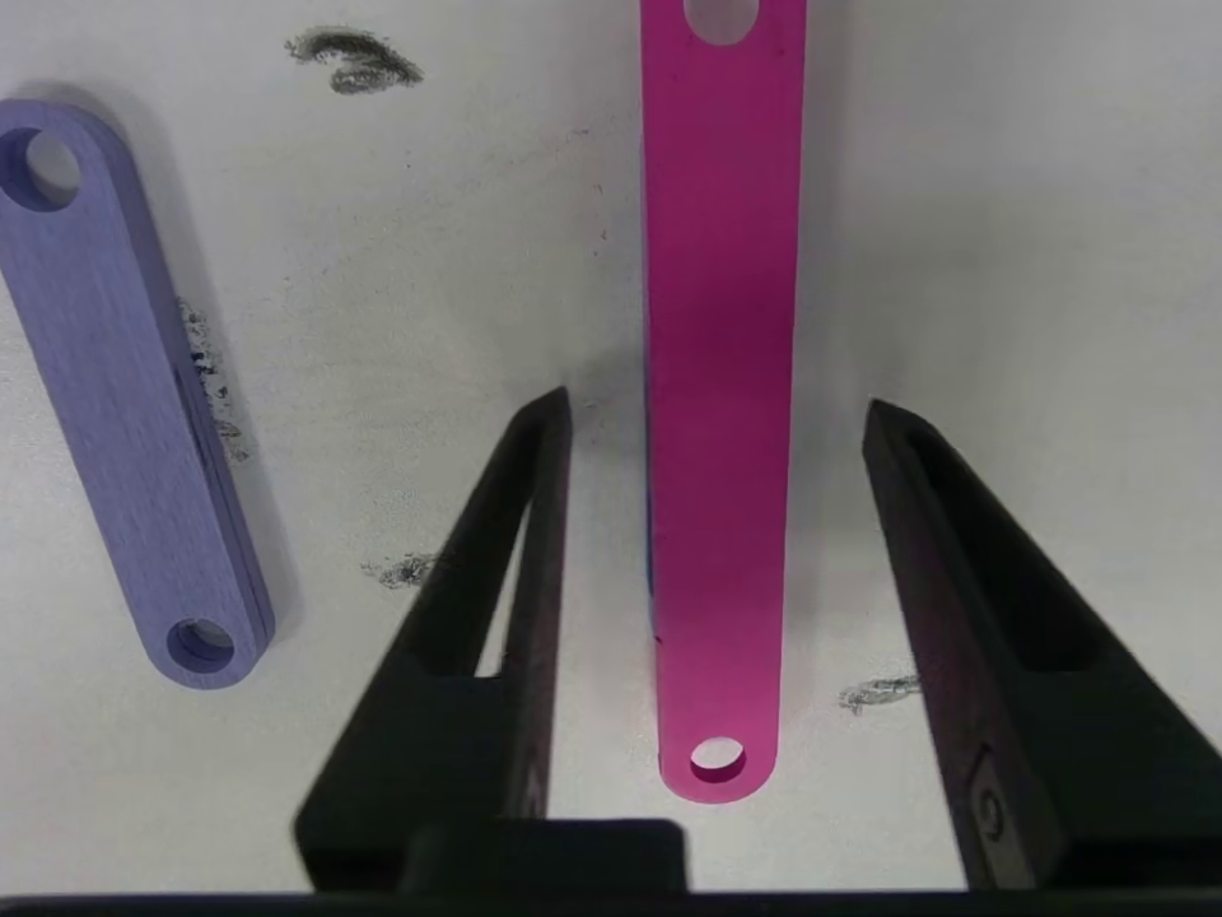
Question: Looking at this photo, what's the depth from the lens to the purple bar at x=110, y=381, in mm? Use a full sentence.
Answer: The z-distance from the camera to the purple bar at x=110, y=381 is 114 mm.

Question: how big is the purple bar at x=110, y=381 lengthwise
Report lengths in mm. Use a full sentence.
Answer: From one end to the other, the purple bar at x=110, y=381 is roughly 86 mm.

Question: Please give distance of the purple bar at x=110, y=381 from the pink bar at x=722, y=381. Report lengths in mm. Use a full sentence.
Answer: Taking depth into account, the purple bar at x=110, y=381 and the pink bar at x=722, y=381 are 85 mm apart.

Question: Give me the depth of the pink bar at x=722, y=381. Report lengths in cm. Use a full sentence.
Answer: The pink bar at x=722, y=381 appears at a camera distance of 11.2 cm.

